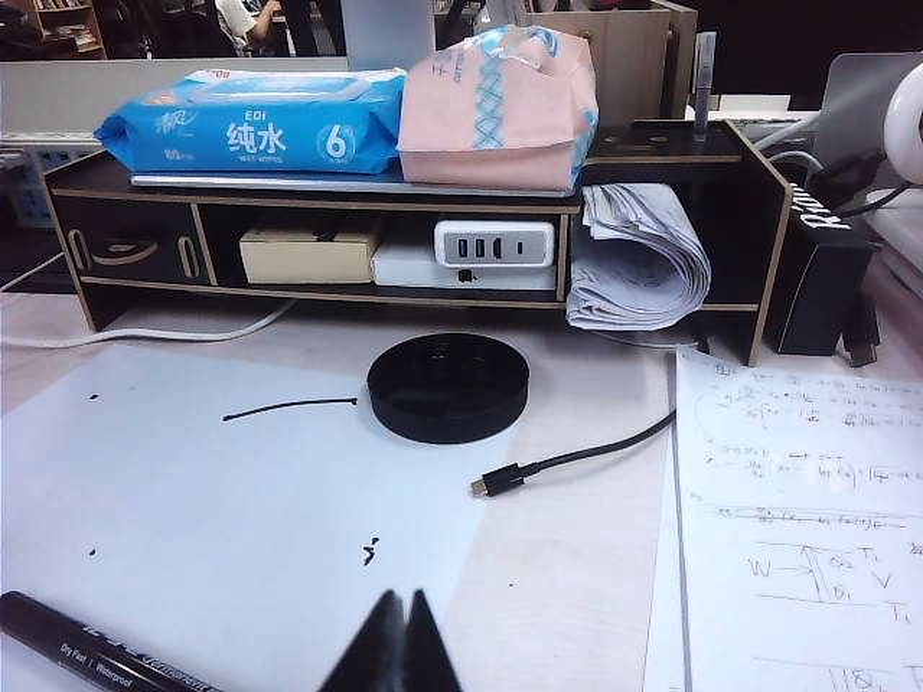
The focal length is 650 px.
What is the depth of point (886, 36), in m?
0.643
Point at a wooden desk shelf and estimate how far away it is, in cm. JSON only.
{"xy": [431, 201], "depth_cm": 41.1}
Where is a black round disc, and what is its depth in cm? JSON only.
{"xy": [446, 387], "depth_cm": 40.0}
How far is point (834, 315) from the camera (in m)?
0.429
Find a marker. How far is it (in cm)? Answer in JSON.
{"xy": [103, 655], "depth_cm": 24.4}
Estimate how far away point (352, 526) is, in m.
0.318
